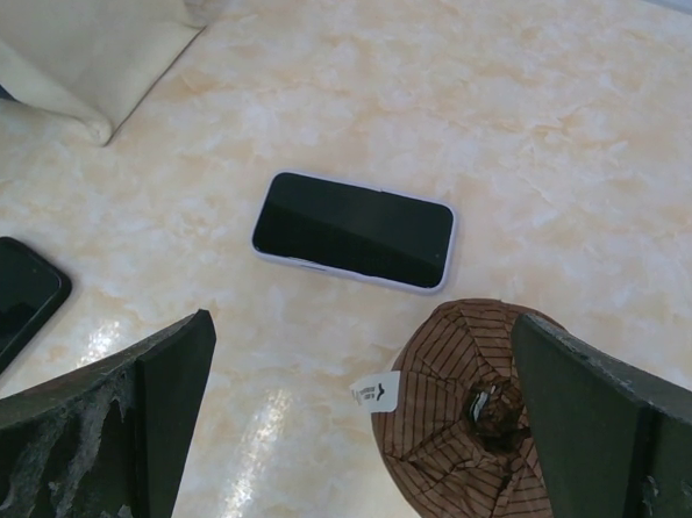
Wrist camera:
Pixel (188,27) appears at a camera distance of 46.0 cm.
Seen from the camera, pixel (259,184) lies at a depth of 41.5 cm.
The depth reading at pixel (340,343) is 37.0 cm.
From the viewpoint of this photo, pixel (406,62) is 44.8 cm away.
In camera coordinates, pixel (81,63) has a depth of 40.0 cm.
